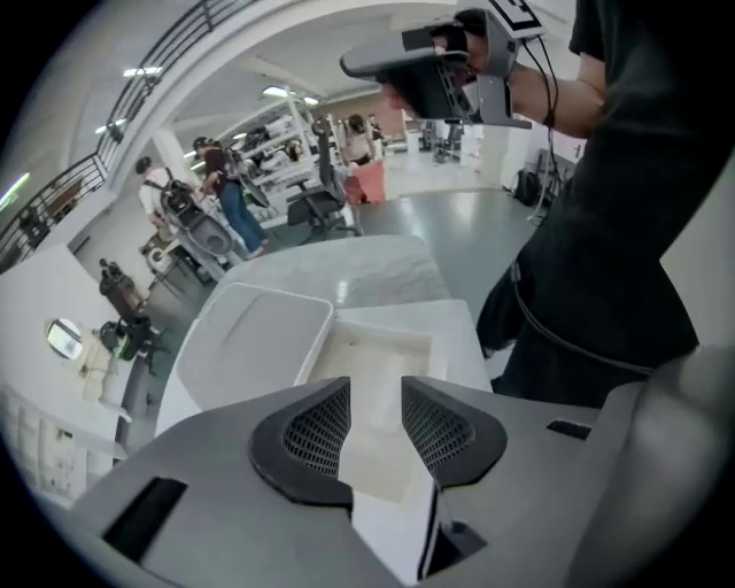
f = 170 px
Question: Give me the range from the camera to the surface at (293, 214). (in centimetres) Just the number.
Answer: 135.3

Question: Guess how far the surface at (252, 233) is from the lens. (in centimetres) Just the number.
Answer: 178.0

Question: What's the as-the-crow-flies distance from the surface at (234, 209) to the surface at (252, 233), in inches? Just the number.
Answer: 13.9

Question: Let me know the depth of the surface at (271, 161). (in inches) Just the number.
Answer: 69.1

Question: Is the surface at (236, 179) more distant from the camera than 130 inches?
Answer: No

